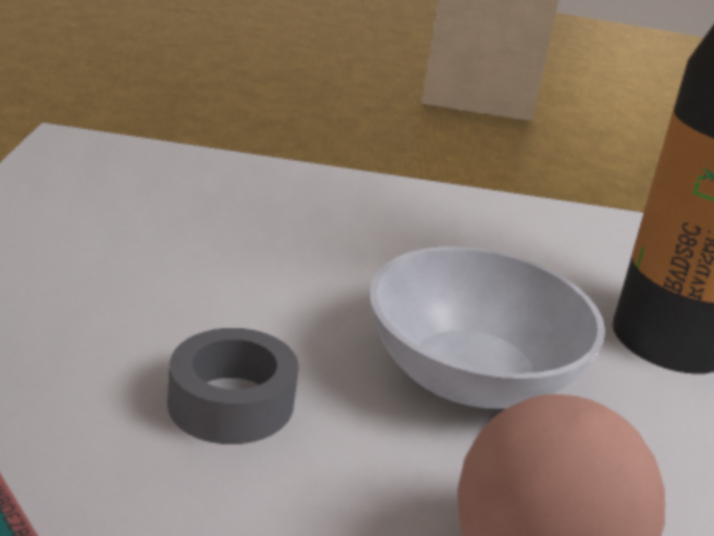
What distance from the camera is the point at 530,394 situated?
371mm

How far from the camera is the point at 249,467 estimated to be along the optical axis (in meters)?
0.355

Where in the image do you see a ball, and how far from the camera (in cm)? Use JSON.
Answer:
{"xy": [561, 503], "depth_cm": 27.6}

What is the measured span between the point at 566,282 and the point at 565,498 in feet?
0.549

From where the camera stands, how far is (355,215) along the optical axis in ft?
1.765

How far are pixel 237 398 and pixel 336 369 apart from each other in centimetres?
6.4

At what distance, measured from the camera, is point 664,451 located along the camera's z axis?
1.273 ft

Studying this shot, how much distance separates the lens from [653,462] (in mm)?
294

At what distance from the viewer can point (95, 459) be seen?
351mm

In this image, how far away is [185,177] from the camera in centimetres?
55.2

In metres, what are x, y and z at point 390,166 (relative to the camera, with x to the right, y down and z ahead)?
(0.090, -0.272, 2.535)

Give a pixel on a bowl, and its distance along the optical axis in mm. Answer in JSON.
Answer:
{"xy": [484, 325], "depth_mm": 443}

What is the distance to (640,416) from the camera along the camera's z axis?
0.406 m

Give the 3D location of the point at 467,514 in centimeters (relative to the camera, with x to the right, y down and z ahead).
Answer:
(3.4, 7.6, 29.7)
